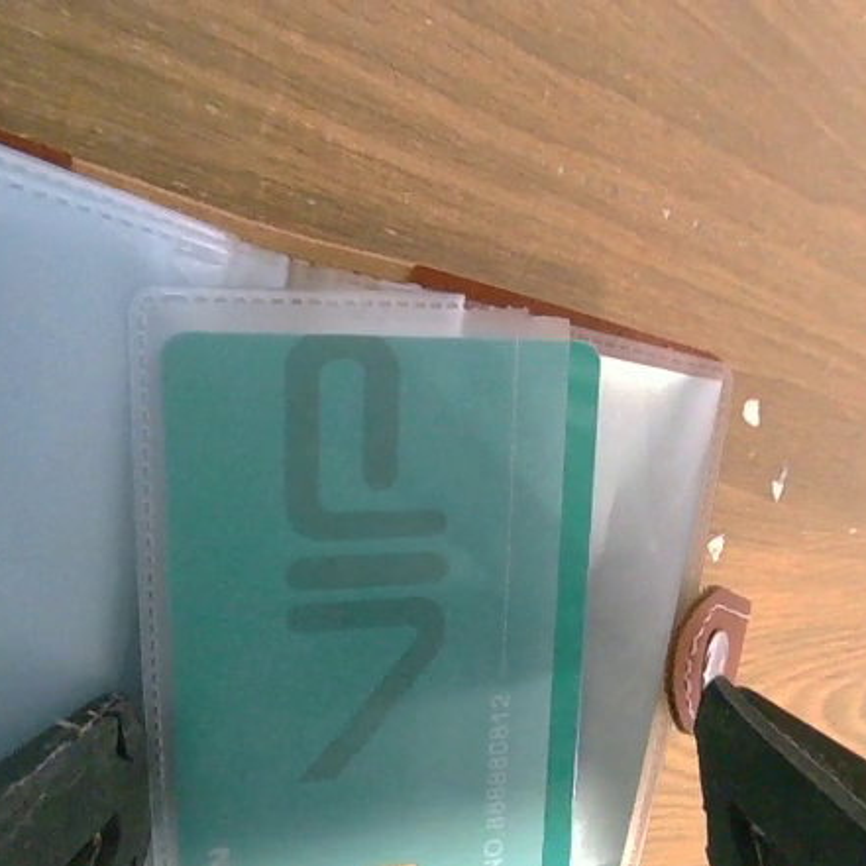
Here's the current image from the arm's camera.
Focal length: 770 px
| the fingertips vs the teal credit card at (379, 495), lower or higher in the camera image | Lower |
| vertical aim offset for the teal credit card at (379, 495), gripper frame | Up: 2.8 centimetres |
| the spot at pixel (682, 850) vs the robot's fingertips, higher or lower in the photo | Lower |
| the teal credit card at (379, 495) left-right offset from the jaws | Left: 0.5 centimetres |
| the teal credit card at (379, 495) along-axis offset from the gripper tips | 1.2 centimetres |
